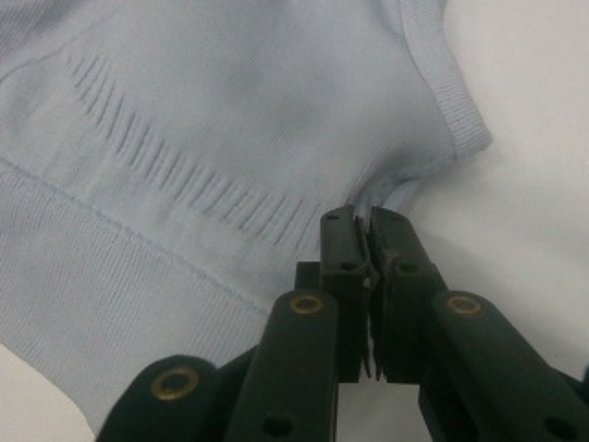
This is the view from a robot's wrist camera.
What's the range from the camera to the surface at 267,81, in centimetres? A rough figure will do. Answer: 14 cm.
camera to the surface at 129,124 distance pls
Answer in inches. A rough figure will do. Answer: 6 in.
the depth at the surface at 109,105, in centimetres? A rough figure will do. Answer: 16 cm.
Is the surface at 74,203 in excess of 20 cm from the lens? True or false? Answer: False.
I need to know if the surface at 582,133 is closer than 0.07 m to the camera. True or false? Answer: False.
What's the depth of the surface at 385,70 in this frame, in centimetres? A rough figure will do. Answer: 13 cm.
